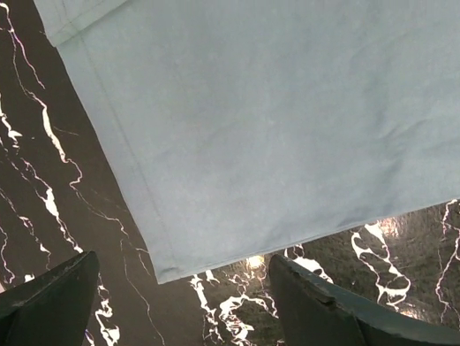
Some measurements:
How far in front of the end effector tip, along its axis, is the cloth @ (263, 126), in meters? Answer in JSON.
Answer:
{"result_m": 0.140}
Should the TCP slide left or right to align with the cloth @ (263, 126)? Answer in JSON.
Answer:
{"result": "right"}
